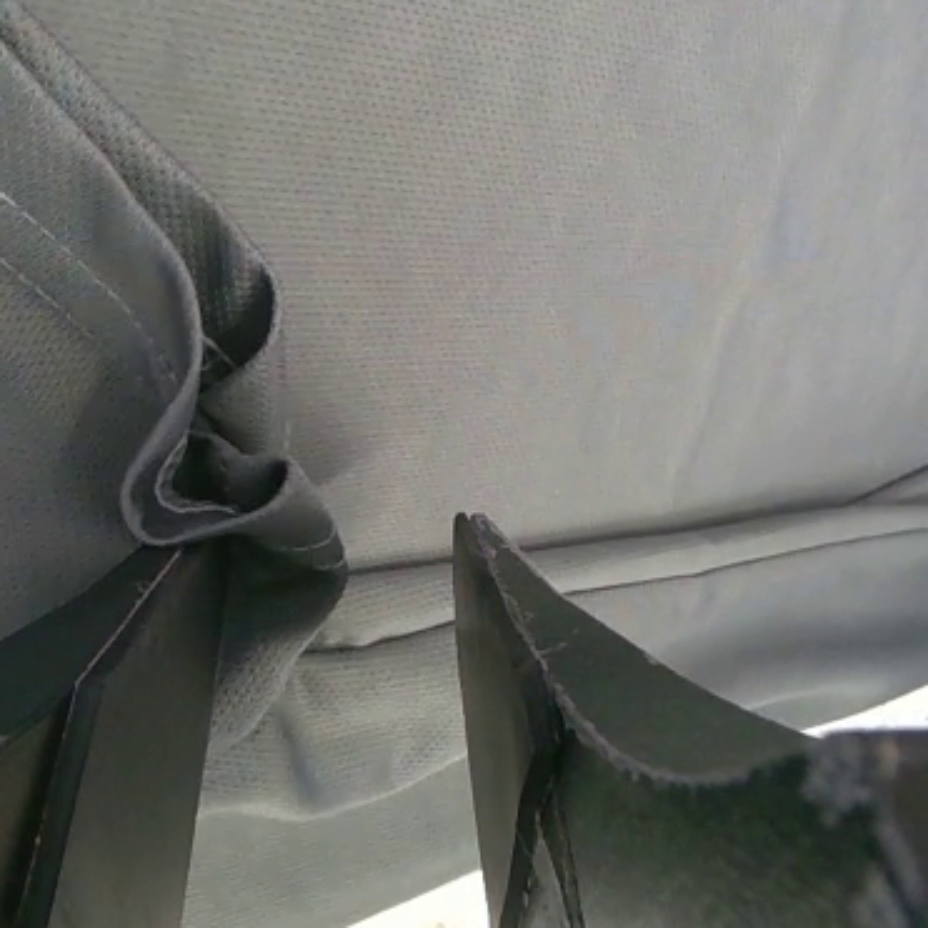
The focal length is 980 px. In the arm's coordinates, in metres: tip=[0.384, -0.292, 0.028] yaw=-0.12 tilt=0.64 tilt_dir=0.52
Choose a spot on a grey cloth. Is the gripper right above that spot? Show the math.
Grey cloth: pixel (684, 133)
Spot straight below the gripper: (324, 515)
Error right in the image ~ 0.081 m
Error up in the image ~ 0.047 m
Image right, in the arm's axes = (cos(yaw), sin(yaw)) = (cos(-0.12), sin(-0.12)) = (0.993, -0.120)
Image up, in the arm's axes = (-sin(yaw), cos(yaw)) = (0.120, 0.993)
Move = error right * image right + error up * image up = 0.081 * (0.993, -0.120) + 0.047 * (0.120, 0.993) = (0.086, 0.037) m
Goal = tip + move = (0.384, -0.292) + (0.086, 0.037) = (0.470, -0.255) m
Distance to move = sqrt(0.086**2 + 0.037**2) = 0.094 m
Lined up (within 0.02 m)? 0.094 >= 0.02, so no
